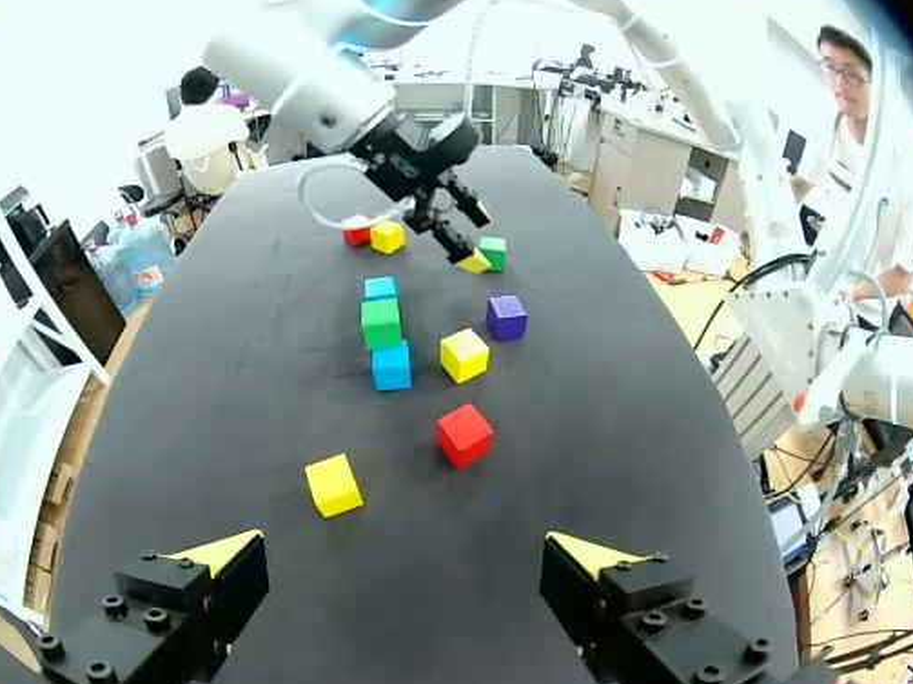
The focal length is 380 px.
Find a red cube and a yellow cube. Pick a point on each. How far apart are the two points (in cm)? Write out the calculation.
Red cube: pixel (463, 430), depth ~ 27.0 cm
Yellow cube: pixel (331, 476), depth ~ 25.5 cm
Gap in the image plane ~ 9.7 cm
Depth gap = 27.0 - 25.5 = 1.5 cm
Total distance = sqrt(gap in the image plane**2 + depth gap**2) = sqrt(9.7**2 + 1.5**2) = 9.8 cm
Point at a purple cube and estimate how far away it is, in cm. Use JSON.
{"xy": [503, 312], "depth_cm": 34.0}
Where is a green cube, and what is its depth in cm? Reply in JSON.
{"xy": [382, 312], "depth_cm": 30.6}
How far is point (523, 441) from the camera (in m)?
0.294
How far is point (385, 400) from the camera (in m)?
0.327
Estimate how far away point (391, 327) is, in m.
0.303
